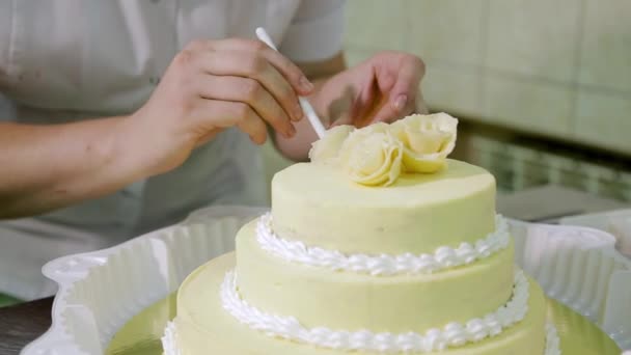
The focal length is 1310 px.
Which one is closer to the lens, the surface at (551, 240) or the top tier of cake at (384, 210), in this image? Between the surface at (551, 240) and the top tier of cake at (384, 210), the one closer to the camera is the top tier of cake at (384, 210).
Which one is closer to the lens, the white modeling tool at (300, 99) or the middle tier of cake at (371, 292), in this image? Between the white modeling tool at (300, 99) and the middle tier of cake at (371, 292), the one closer to the camera is the middle tier of cake.
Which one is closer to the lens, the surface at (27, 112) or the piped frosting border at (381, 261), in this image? Between the surface at (27, 112) and the piped frosting border at (381, 261), the one closer to the camera is the piped frosting border at (381, 261).
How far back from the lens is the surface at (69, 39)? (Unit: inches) Measured from the camera, the surface at (69, 39) is 53.9 inches away.
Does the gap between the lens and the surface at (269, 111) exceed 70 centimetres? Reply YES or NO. YES
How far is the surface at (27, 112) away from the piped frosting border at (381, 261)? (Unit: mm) The distance of the surface at (27, 112) from the piped frosting border at (381, 261) is about 571 millimetres.
